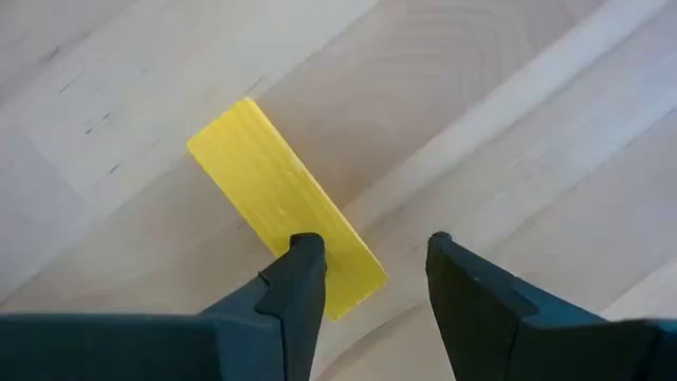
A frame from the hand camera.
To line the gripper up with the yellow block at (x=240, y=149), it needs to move 4cm left.
